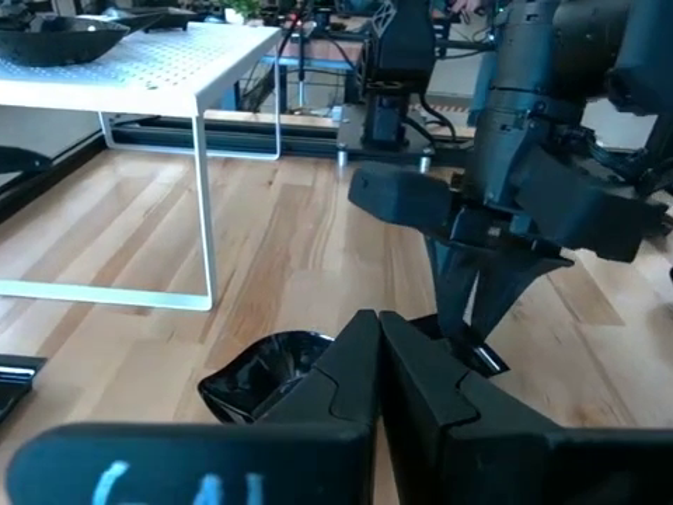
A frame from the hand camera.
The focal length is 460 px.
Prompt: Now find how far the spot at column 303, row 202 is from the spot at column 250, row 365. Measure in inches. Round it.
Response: 10 inches.

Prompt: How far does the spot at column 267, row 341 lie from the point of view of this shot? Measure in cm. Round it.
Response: 27 centimetres.

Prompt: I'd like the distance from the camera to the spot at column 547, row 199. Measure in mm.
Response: 217 millimetres.

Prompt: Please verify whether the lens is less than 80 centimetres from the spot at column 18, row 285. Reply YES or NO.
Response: YES.

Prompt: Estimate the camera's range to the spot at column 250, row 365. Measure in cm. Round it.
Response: 26 centimetres.

